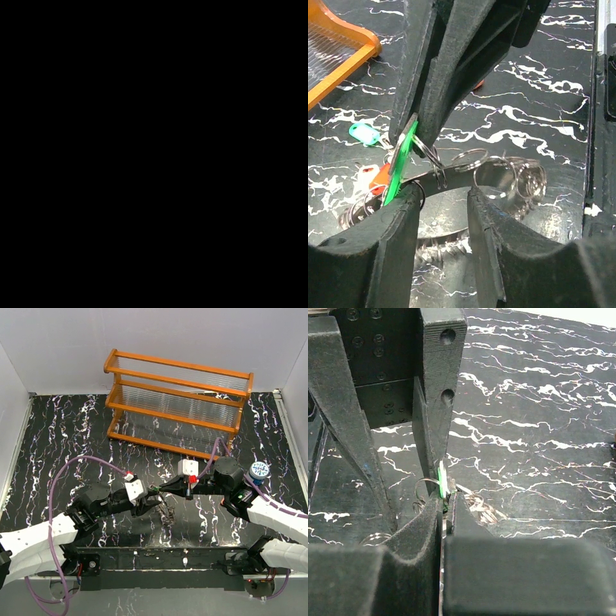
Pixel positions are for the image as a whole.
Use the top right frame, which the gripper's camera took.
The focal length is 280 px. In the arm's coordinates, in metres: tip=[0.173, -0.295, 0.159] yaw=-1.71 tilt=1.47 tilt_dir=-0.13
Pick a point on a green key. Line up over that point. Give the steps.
Green key: pixel (402, 161)
Where the gripper would land: (442, 189)
Gap right in the picture ≈ -0.013 m
Gap up in the picture ≈ -0.010 m, after correcting for the viewing angle (in raw pixels, the point is above the landing spot)
Picture right, in the arm's axes = (cos(yaw), sin(yaw)) = (cos(-1.71), sin(-1.71)) = (-0.139, -0.990)
Picture up, in the arm's axes = (-sin(yaw), cos(yaw)) = (0.990, -0.139)
Move = gap right × picture right + gap up × picture up = -0.013 × (-0.139, -0.990) + (-0.010) × (0.990, -0.139) = (-0.008, 0.014) m
New position = tip + move = (0.173, -0.295) + (-0.008, 0.014) = (0.165, -0.281) m
Length of the move = √((-0.008)² + 0.014²) = 0.016 m
Lined up before the move (within 0.02 m)? 0.016 < 0.02, so yes
